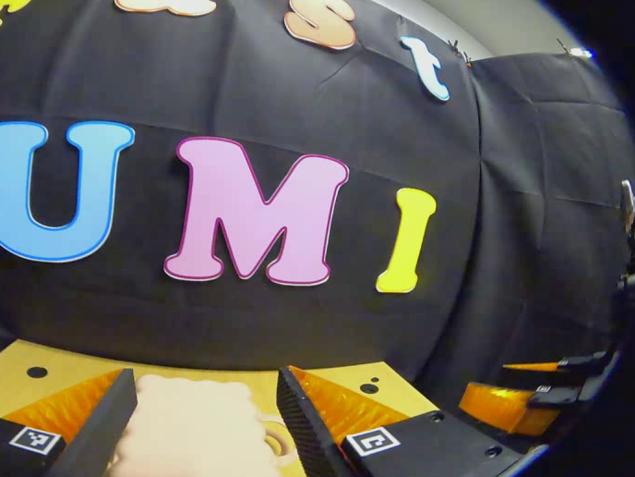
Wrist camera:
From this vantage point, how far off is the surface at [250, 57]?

Estimated at 524 mm.

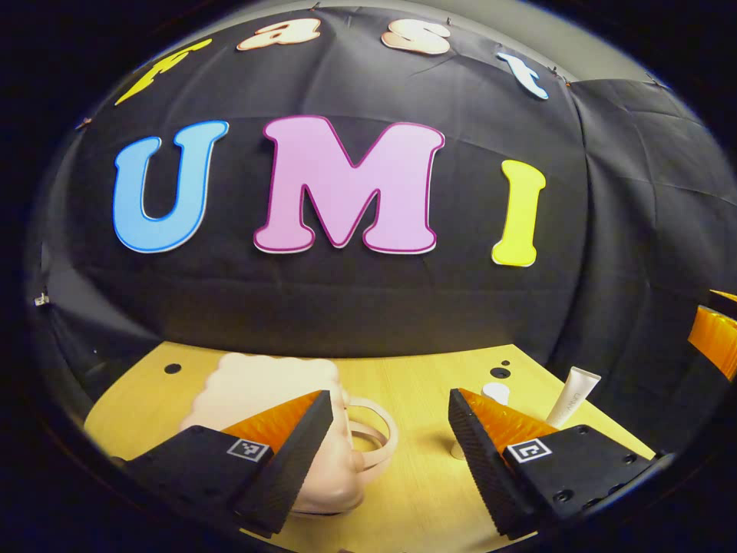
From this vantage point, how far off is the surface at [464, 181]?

Estimated at 476 mm.

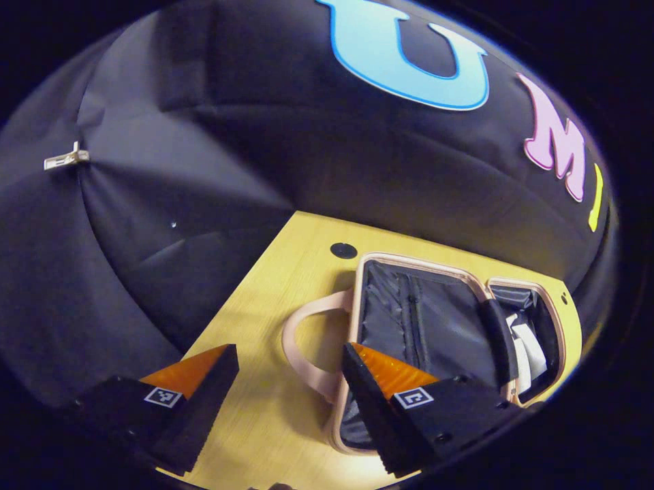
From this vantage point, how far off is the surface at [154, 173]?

Estimated at 310 mm.

